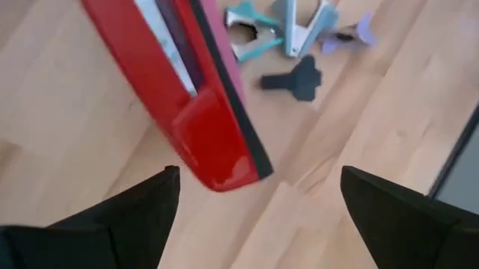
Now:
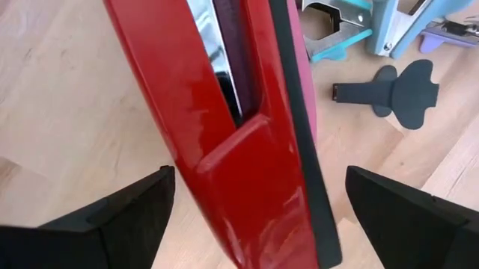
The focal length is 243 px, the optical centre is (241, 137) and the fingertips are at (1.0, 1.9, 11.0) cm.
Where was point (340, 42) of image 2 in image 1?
[258, 47]
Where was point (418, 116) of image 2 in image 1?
[311, 93]
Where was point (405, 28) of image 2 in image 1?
[304, 36]
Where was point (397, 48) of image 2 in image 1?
[302, 51]
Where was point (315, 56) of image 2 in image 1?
[241, 56]
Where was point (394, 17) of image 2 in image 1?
[295, 29]
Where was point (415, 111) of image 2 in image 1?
[309, 89]
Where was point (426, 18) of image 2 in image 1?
[316, 29]
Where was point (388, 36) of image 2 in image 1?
[293, 42]
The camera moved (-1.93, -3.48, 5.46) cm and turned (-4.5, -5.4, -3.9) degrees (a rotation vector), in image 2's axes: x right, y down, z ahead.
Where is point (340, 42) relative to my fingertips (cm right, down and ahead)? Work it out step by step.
Same point in image 1: (258, 47)
Lens distortion: small
Corrected for the turn = (258, 47) rotated by (4.5, 5.4, 3.9) degrees = (289, 26)
Disparity in x = 289 - 340 = -51 px
Pixels from centre = 289 - 241 = 48 px
Depth = (focal length * move right - pixels from centre * move ahead) / disparity = (243 * (-1.93) - 48 * 5.46) / (-51) = (-468.99 - 262.08) / (-51) = -731.07 / (-51) = 14.3 cm
Right of the camera = (x - centre x) * depth / focal length = (340 - 241) * 14.3 / 243 = 5.8 cm
Down from the camera = (y - centre y) * depth / focal length = (42 - 137) * 14.3 / 243 = -5.6 cm
Offset = (right, down, depth) - fingertips = (5.8, -5.6, 14.3) - (1.0, 1.9, 11.0) = (4.8, -7.5, 3.3) cm
Between the fingers? no
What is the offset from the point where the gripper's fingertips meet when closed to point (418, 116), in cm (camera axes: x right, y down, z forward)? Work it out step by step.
Same point in image 1: (311, 93)
Lens distortion: small
Corrected for the turn = (311, 93) rotated by (4.5, 5.4, 3.9) degrees = (342, 77)
Disparity in x = 342 - 418 = -76 px
Pixels from centre = 342 - 241 = 101 px
Depth = (focal length * move right - pixels from centre * move ahead) / disparity = (243 * (-1.93) - 101 * 5.46) / (-76) = (-468.99 - 551.46) / (-76) = -1020.45 / (-76) = 13.4 cm
Right of the camera ≈ 9.9 cm
Down from the camera ≈ -1.1 cm
Offset = (right, down, depth) - fingertips = (9.9, -1.1, 13.4) - (1.0, 1.9, 11.0) = (8.9, -3.0, 2.4) cm
Between the fingers? no
